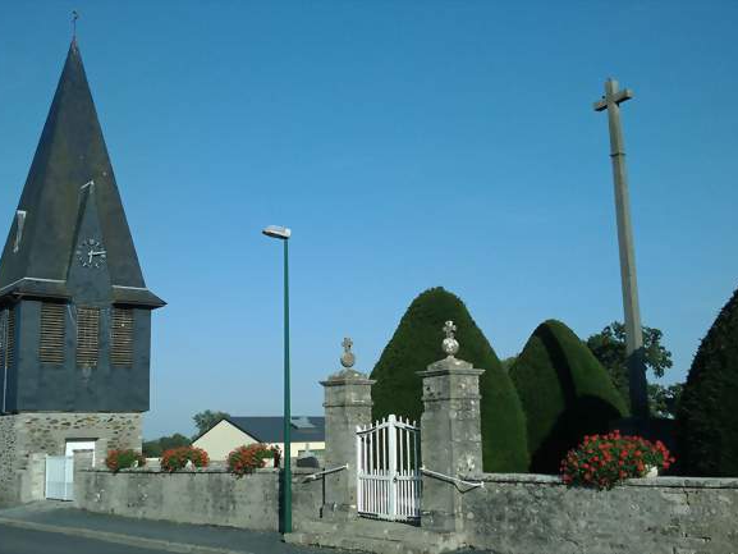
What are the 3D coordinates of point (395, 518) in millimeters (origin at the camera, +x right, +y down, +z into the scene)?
(480, 4320, 14381)

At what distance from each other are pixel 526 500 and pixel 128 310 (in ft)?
74.0

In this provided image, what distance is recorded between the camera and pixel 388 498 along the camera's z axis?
14630 mm

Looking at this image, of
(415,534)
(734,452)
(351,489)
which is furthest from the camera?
(351,489)

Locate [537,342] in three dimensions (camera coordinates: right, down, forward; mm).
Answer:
(3945, 1525, 18845)

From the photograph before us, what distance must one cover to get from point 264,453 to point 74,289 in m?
15.6

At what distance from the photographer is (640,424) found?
1323 centimetres

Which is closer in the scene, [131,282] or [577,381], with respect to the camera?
[577,381]

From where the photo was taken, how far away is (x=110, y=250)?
103ft

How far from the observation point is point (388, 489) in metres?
14.6

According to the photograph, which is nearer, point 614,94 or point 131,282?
point 614,94

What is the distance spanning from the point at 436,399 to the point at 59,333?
20203mm

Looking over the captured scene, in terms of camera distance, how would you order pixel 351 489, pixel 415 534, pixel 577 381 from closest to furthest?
1. pixel 415 534
2. pixel 351 489
3. pixel 577 381

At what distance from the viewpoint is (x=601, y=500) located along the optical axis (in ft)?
36.0

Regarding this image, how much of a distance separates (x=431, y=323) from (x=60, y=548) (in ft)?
28.4

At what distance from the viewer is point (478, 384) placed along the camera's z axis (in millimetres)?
14994

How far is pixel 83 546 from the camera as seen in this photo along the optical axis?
52.8ft

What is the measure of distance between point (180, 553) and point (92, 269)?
17.6 m

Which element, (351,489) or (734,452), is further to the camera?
(351,489)

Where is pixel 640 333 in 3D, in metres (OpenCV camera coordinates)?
(4.61, 0.96, 13.74)

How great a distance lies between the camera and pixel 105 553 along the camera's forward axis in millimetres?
14919

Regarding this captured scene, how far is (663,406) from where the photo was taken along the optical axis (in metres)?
46.0

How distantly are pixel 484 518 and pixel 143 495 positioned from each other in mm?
11594
